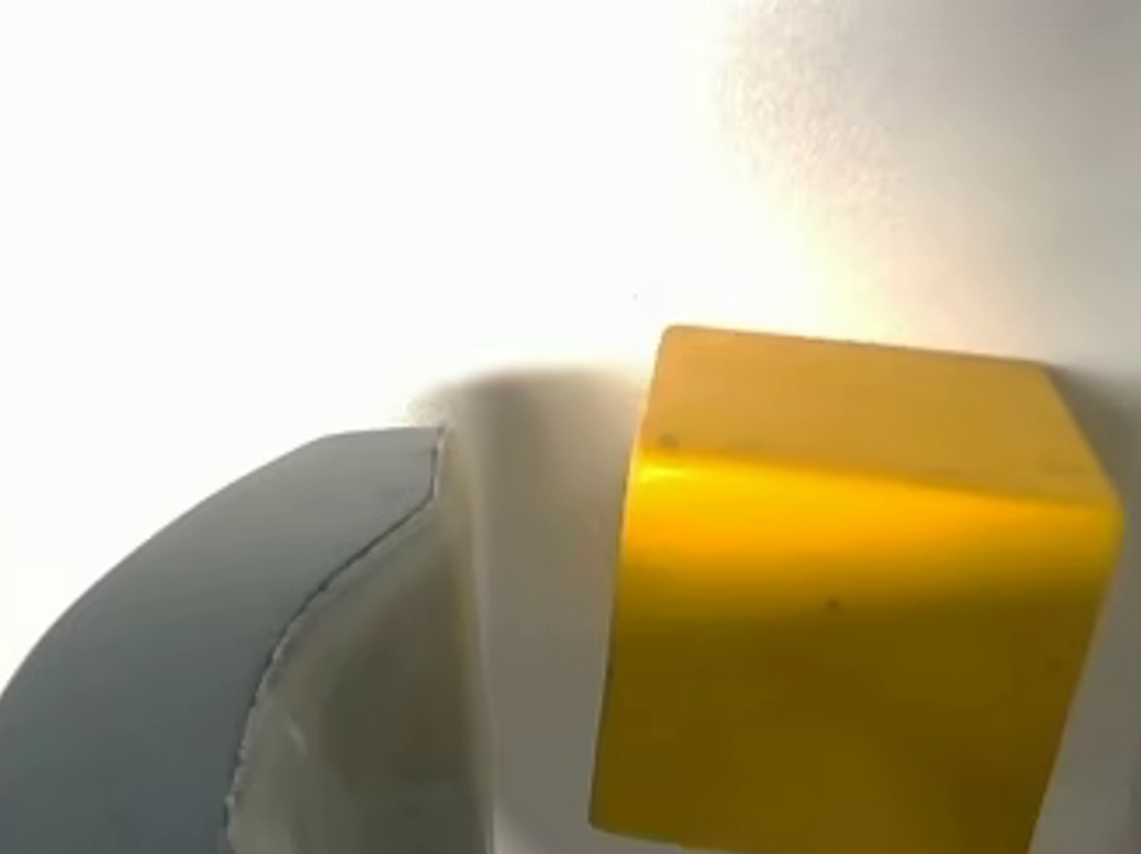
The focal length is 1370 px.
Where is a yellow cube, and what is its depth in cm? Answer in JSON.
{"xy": [866, 530], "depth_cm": 11.0}
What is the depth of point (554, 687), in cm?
17.4
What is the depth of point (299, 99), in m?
0.148
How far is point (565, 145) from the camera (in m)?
0.144
